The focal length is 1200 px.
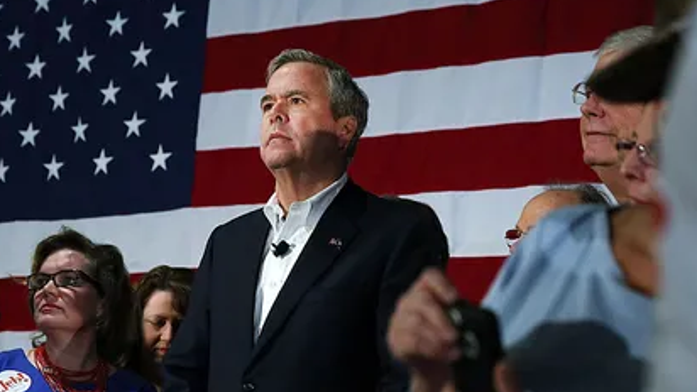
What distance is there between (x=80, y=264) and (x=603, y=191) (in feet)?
4.81

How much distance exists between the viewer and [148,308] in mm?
3632

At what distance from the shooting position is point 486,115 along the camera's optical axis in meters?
3.92

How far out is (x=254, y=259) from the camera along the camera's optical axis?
2685mm

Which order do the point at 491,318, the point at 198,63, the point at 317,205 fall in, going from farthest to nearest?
the point at 198,63 > the point at 317,205 > the point at 491,318

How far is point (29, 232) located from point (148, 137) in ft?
2.15

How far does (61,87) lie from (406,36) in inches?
62.7

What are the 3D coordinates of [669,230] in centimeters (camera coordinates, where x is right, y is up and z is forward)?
(12, -1, 48)

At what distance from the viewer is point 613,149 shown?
8.10ft

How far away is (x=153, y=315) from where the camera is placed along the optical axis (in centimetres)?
361

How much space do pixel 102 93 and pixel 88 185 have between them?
376mm

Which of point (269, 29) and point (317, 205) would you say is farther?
point (269, 29)

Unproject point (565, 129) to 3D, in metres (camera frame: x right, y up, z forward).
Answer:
(0.67, 0.21, 3.77)

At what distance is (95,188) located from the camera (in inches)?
187

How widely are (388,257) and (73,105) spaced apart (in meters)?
2.67

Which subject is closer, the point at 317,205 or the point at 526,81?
the point at 317,205

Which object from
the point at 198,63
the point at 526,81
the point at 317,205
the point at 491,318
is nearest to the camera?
the point at 491,318

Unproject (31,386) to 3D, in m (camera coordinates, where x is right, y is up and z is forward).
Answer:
(-0.84, -0.51, 3.15)

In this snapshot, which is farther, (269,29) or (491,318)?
(269,29)

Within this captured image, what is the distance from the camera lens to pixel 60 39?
196 inches

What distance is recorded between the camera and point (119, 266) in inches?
137

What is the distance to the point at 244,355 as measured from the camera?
255cm

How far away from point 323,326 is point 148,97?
7.93ft
